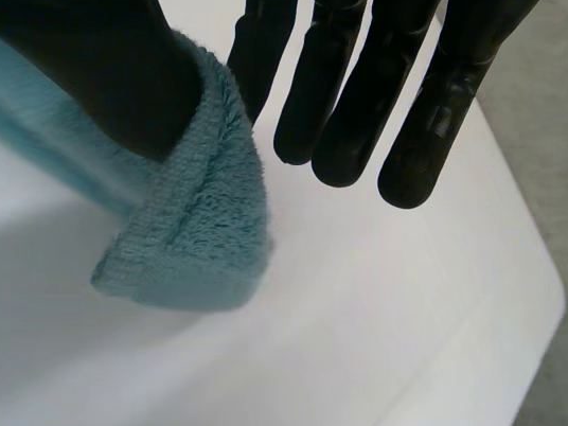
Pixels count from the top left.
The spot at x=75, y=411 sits 23 cm from the camera.
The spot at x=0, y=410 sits 21 cm from the camera.
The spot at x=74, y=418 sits 23 cm from the camera.
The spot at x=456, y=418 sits 41 cm from the camera.
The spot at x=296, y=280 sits 33 cm from the camera.
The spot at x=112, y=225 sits 26 cm from the camera.
